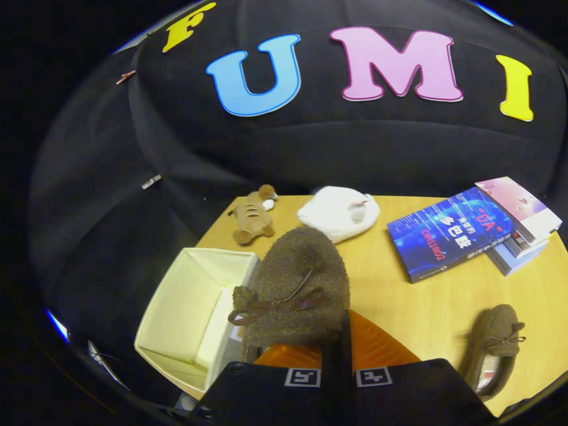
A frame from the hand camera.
Which is at less depth: the open cream storage box at pixel x=190, y=309 or the wooden table at pixel x=425, y=296? -> The wooden table
Let me know the depth of the point at x=390, y=262. -> 0.400 metres
Which is nearer to the camera, would you say: the white plush toy at pixel x=340, y=212 or the small brown plush animal at pixel x=252, y=218? -> The white plush toy
Identify whichever of the point at x=360, y=372 and the point at x=306, y=136 lies farther from the camera. -> The point at x=306, y=136
